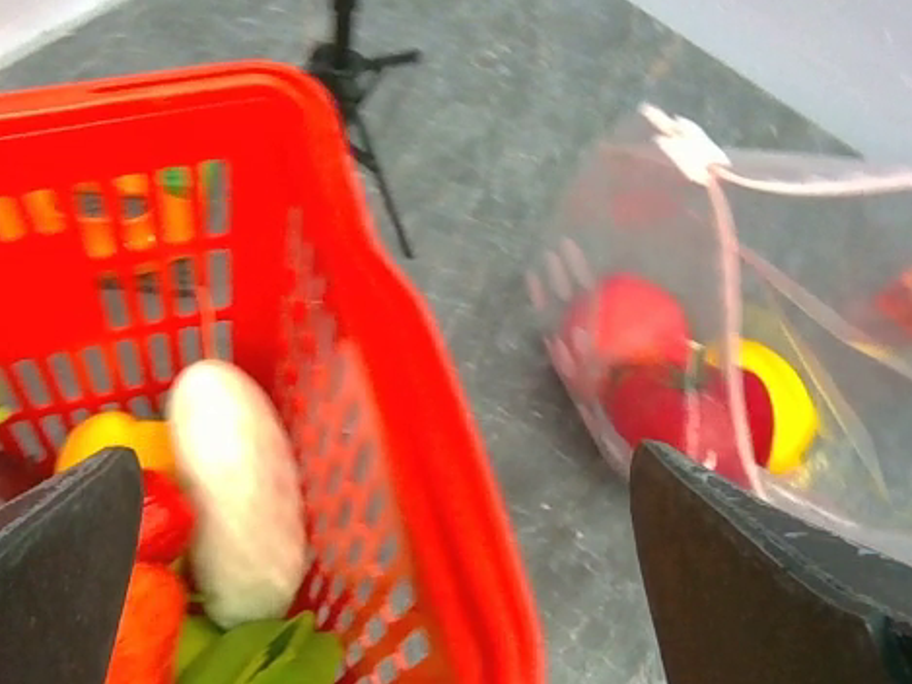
Find the left/right offset of the white vegetable @ (234, 484) relative to the tips of the gripper. Answer in a sentence.
The arm's lateral step to align the jaws with the white vegetable @ (234, 484) is 66 mm to the left.
Guess how far the white vegetable @ (234, 484) is from the lens. Answer in a sentence.
The white vegetable @ (234, 484) sits 360 mm from the camera.
